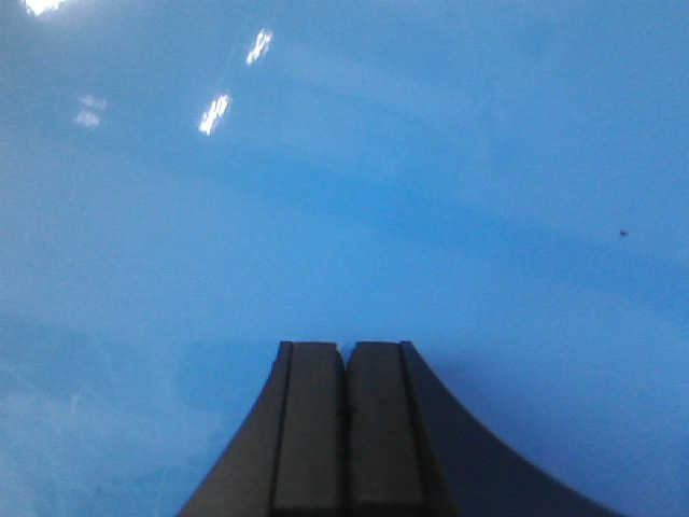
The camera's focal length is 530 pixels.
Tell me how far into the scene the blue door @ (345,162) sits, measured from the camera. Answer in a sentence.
The camera is separated from the blue door @ (345,162) by 14.0 cm.
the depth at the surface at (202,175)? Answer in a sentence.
The surface at (202,175) has a depth from the camera of 13.9 cm.
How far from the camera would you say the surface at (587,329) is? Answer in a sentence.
Along the camera's viewing axis, the surface at (587,329) is 13.4 cm out.
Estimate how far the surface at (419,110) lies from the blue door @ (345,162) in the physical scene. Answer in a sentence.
The distance separating the blue door @ (345,162) and the surface at (419,110) is roughly 2.4 cm.
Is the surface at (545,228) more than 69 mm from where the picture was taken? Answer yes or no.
Yes
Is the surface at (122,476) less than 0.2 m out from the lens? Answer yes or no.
Yes
